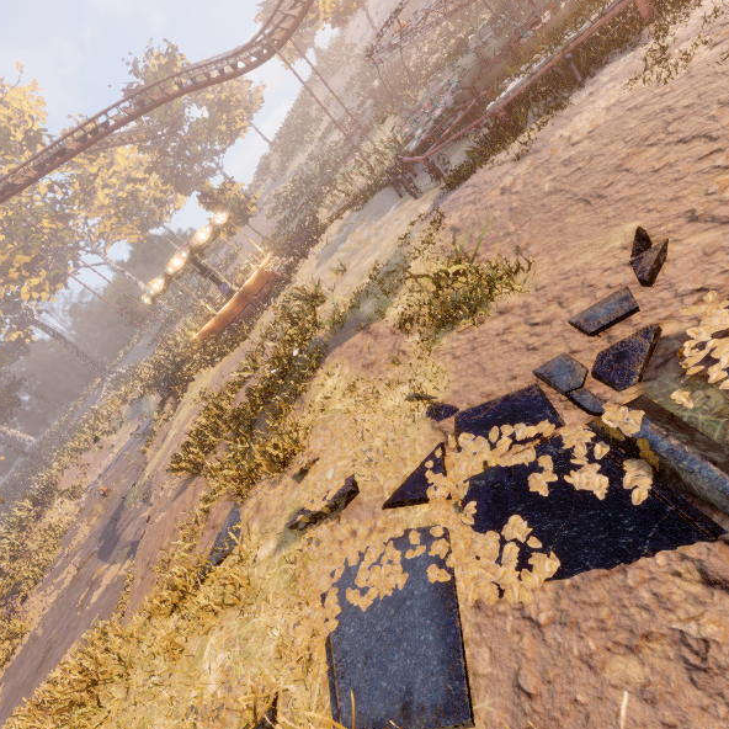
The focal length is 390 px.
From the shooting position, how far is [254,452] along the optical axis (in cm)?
790

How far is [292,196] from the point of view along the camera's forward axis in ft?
140

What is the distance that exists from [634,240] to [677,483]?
296cm

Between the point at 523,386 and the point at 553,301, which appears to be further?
the point at 553,301

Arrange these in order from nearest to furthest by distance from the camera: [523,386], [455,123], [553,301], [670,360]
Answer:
1. [670,360]
2. [523,386]
3. [553,301]
4. [455,123]

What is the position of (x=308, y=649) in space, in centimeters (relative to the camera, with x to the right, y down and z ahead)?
(-60, 304, 423)

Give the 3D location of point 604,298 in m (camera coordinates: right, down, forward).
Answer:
(2.65, -0.73, 4.37)

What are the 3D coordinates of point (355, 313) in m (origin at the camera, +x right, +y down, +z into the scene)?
(-0.23, -1.26, 9.69)

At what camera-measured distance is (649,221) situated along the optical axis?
485cm

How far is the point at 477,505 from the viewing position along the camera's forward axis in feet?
12.4

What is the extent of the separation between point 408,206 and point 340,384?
344 inches

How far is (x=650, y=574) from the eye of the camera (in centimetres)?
264

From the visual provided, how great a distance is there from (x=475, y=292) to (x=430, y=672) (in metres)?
5.31

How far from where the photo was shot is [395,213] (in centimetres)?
1434

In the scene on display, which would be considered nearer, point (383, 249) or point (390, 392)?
point (390, 392)

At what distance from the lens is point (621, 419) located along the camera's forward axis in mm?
3125

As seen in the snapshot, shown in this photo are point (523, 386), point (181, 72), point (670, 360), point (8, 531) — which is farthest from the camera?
point (8, 531)

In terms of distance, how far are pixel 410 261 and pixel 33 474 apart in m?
61.5

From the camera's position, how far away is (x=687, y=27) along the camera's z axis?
674 cm

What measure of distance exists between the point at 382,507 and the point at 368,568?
0.71 metres

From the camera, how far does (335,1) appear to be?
35957mm

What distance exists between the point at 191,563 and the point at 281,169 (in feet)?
190

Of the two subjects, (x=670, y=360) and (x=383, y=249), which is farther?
(x=383, y=249)
